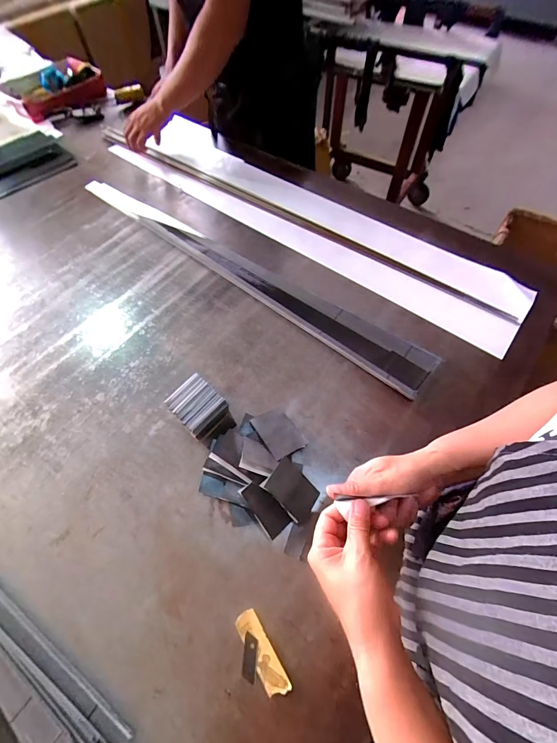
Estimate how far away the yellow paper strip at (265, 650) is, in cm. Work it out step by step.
Opposite edges: (240, 613), (282, 695)
Real span: about 11.5 cm
Span in pixels = sqrt((282 - 240)^2 + (695 - 613)^2) = 92 px
Focal length: about 320 px
Depth = focal length * real span / span in pixels = 320 * 11.5 / 92 = 40.0 cm
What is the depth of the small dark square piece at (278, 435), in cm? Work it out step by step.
Opposite edges: (266, 412), (291, 454)
Real span: about 8.1 cm
Span in pixels = sqrt((291 - 266)^2 + (454 - 412)^2) = 49 px
Depth = focal length * real span / span in pixels = 320 * 8.1 / 49 = 52.9 cm
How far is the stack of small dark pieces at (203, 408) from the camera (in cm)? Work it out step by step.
Opposite edges: (181, 384), (224, 433)
Real span: about 10.3 cm
Span in pixels = sqrt((224 - 181)^2 + (433 - 384)^2) = 65 px
Depth = focal length * real span / span in pixels = 320 * 10.3 / 65 = 50.7 cm
